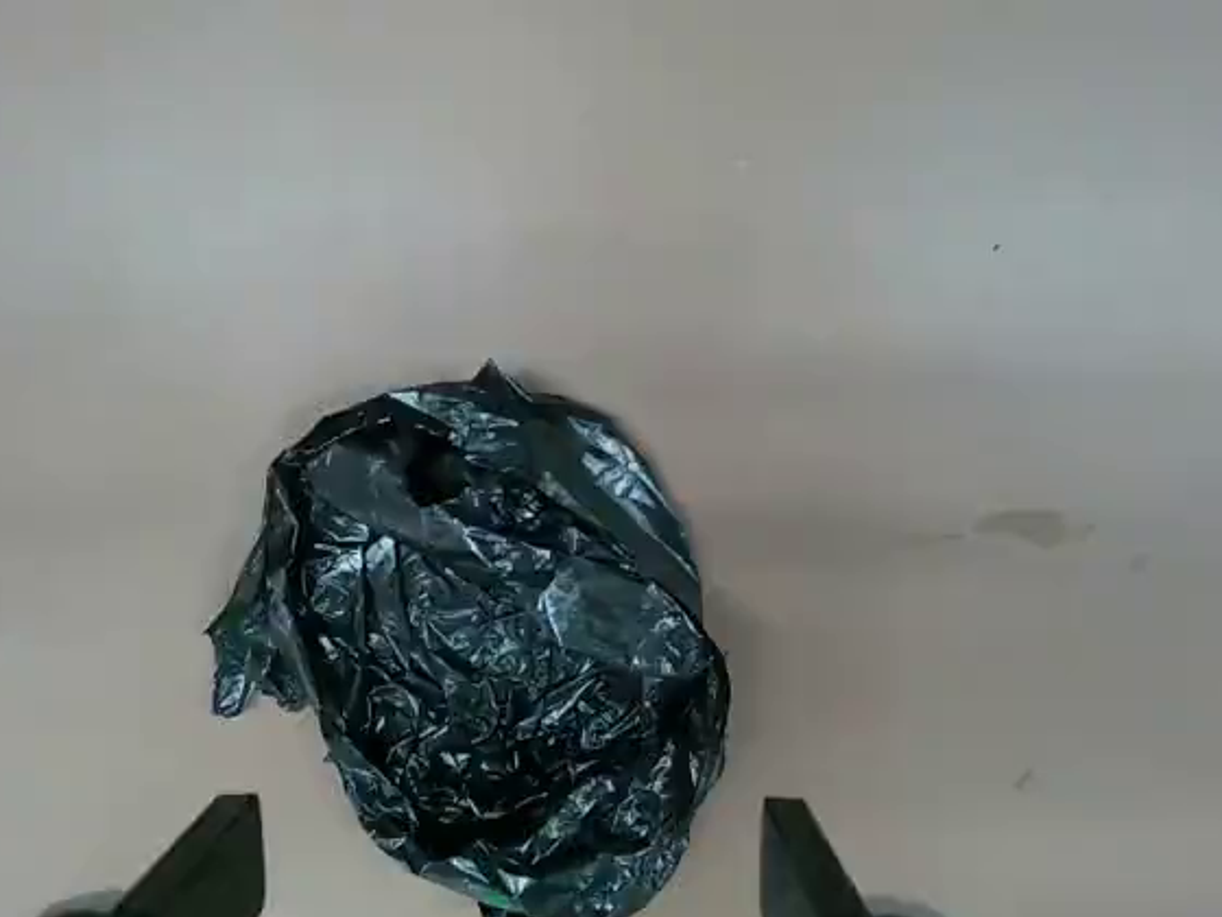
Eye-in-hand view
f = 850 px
Ignore everything else; how wide is the black bag? Tell me briefly.
Answer: Around 36.9 cm, I'd say.
How far does the camera sit from the black bag? Answer in a sentence.
Answer: I'd estimate 61.5 cm.
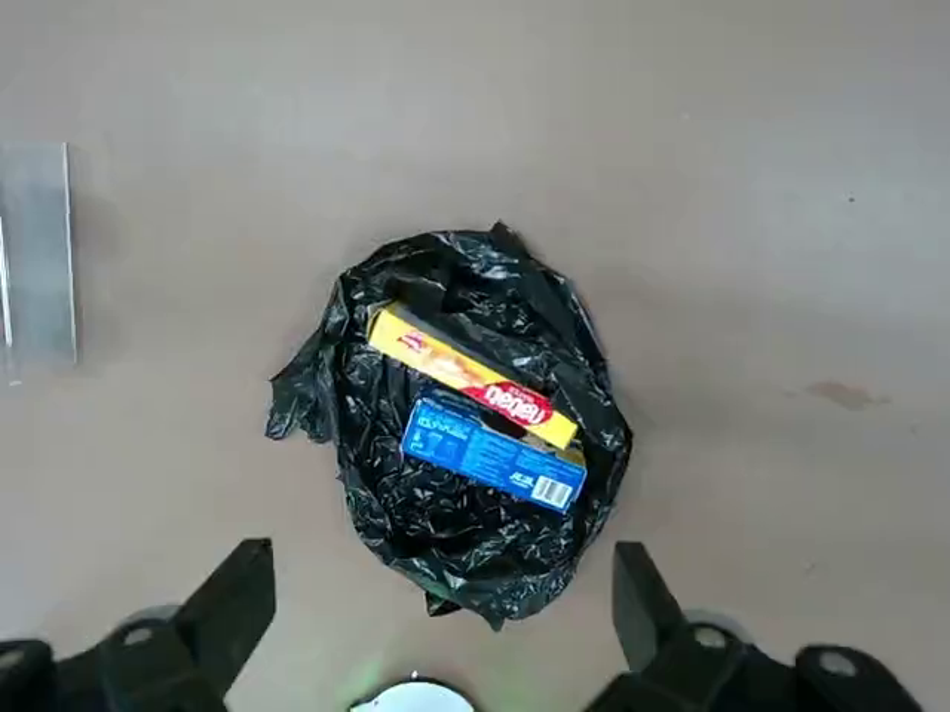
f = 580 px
Ignore everything else; how wide is the bag? Tell me briefly.
Answer: Around 36.3 cm, I'd say.
How far does the camera sit from the bag? Answer in a sentence.
Answer: I'd estimate 58.7 cm.
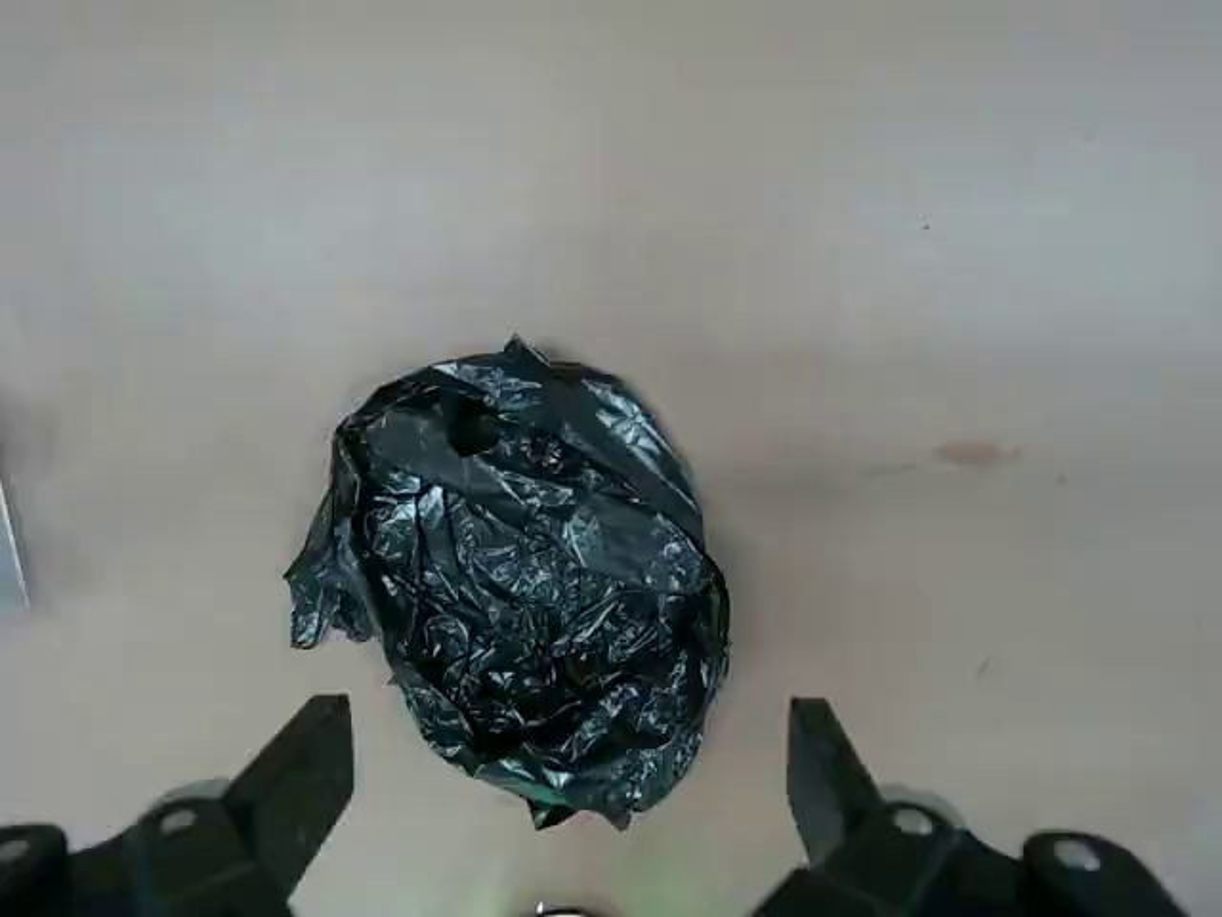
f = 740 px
How far does the camera sit from the black bag? Answer in a sentence.
Answer: I'd estimate 64.1 cm.
